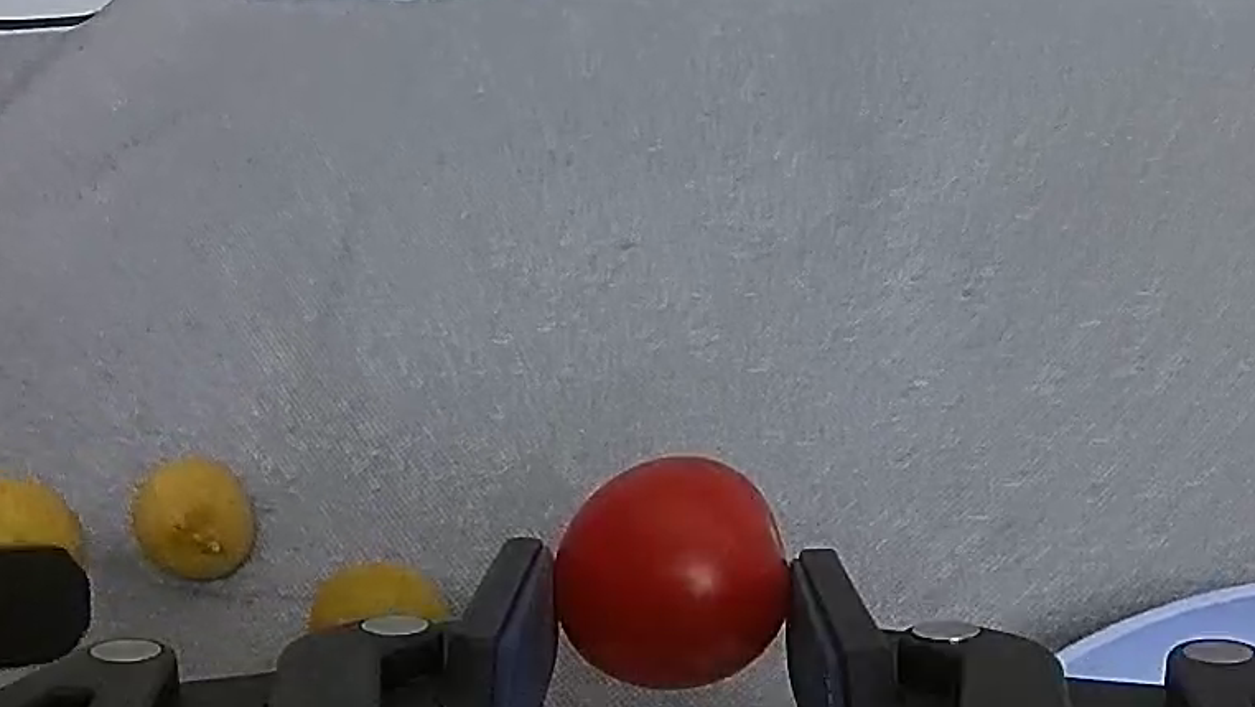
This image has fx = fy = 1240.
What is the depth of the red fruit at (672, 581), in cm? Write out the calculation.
Actual size: about 2.7 cm
Edges: (672, 457), (672, 689)
Size in pixels = 689 - 457 = 232 px
Distance = focal length * actual size / size in pixels = 1240 * 2.7 / 232 = 14.4 cm
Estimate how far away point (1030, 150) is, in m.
0.304
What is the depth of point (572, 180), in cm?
31.4
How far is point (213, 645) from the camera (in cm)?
24.3
